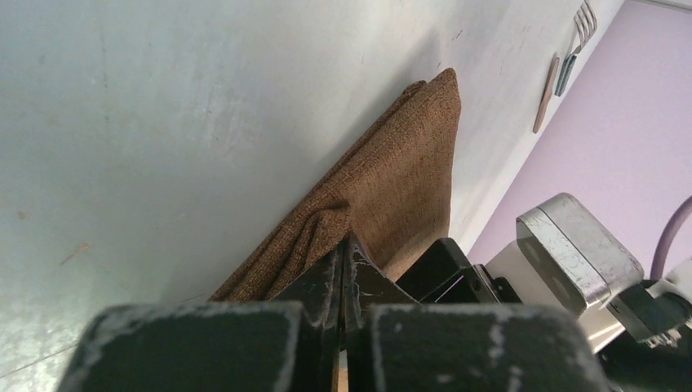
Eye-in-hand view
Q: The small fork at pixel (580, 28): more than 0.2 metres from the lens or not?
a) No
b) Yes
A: b
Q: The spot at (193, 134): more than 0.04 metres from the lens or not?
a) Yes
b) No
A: a
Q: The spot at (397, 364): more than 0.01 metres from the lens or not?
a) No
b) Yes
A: b
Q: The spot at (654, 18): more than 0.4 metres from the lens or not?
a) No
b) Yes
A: b
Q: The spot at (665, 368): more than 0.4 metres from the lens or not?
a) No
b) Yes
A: a
